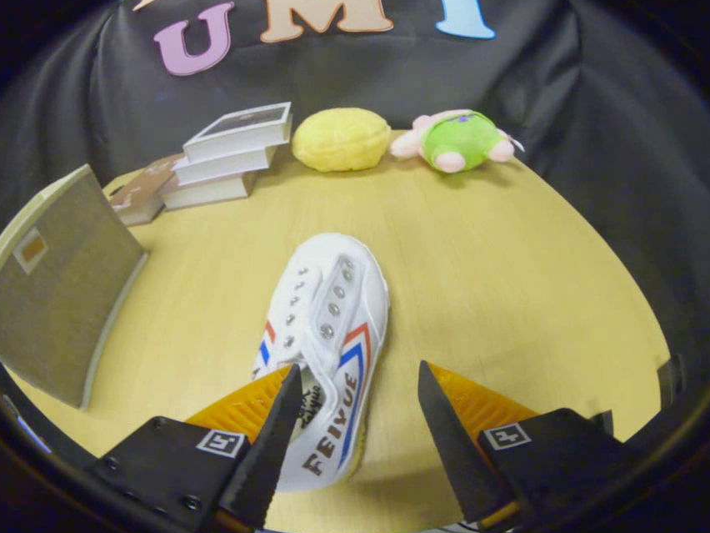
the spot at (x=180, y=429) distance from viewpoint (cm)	6
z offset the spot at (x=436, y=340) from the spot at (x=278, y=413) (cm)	12
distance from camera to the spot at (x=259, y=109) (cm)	51
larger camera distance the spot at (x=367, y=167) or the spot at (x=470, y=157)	spot at (x=367, y=167)
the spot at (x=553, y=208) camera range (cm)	34
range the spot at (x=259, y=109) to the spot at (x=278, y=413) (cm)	67
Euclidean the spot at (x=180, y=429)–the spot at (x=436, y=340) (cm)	20
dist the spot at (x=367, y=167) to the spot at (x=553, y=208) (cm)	33
